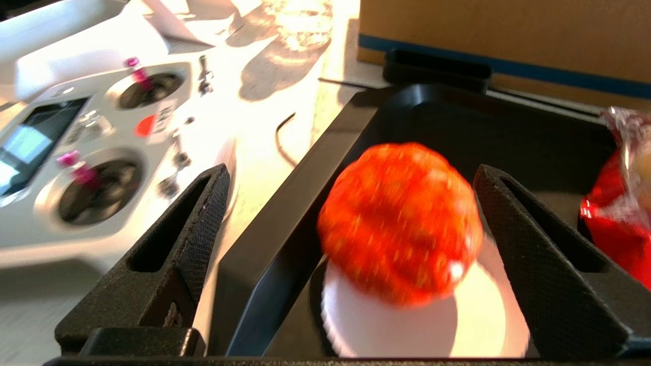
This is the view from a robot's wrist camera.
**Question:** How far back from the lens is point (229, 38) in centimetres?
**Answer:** 37.9 centimeters

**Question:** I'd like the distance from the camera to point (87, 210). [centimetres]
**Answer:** 16.7 centimeters

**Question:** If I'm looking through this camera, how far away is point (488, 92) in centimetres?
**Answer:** 29.5 centimeters

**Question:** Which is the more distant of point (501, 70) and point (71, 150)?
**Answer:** point (501, 70)

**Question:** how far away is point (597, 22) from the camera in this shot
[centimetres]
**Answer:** 23.5 centimeters

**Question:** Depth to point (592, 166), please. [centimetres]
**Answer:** 23.6 centimeters

